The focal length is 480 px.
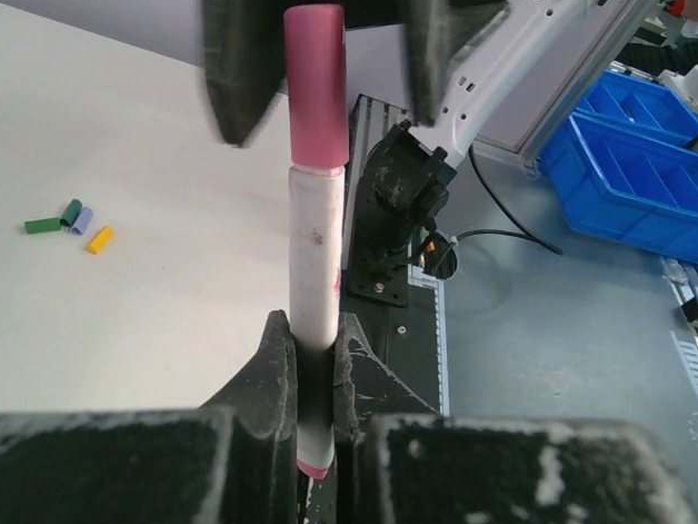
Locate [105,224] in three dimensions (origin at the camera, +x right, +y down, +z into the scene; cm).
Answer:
(-25.3, -3.9, 48.1)

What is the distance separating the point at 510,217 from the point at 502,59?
1.013ft

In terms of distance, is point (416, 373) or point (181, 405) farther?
point (416, 373)

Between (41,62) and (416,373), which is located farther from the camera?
(41,62)

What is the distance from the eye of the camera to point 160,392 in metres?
0.396

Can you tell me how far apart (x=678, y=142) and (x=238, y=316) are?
33.97 inches

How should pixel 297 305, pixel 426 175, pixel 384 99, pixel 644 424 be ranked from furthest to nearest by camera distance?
1. pixel 384 99
2. pixel 644 424
3. pixel 426 175
4. pixel 297 305

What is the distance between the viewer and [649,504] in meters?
0.032

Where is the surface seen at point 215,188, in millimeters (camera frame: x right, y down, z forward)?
(-160, -87, 562)

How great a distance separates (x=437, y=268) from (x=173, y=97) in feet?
1.385

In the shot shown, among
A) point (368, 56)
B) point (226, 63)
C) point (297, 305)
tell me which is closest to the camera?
point (226, 63)

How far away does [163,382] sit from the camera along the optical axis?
1.319ft

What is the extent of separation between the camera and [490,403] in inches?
19.48

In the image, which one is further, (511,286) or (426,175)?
(511,286)

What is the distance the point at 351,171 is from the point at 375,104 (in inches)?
7.45

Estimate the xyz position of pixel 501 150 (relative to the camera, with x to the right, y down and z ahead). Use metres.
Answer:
(0.260, -0.190, 0.828)

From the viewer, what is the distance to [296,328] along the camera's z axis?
115 millimetres

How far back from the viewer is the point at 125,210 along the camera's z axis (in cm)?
50.0

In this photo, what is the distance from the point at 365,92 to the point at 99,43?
0.404 meters

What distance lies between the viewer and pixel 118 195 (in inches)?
20.05

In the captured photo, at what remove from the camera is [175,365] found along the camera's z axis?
1.359 feet

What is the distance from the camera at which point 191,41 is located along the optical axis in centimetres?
70.3

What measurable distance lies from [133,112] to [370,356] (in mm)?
607
